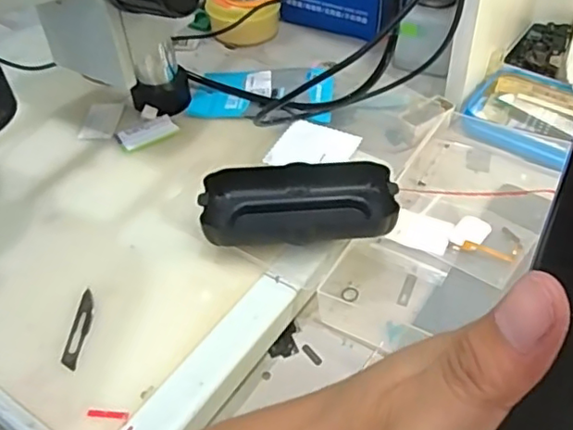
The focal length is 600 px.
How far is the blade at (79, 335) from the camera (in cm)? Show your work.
Edges: (91, 292), (66, 368)
True span ≈ 4.1 cm
Span in pixels = √((91 − 66)² + (368 − 292)²) = 80 px
Distance = focal length × true span ÷ span in pixels = 600 × 4.1 ÷ 80 = 30.8 cm
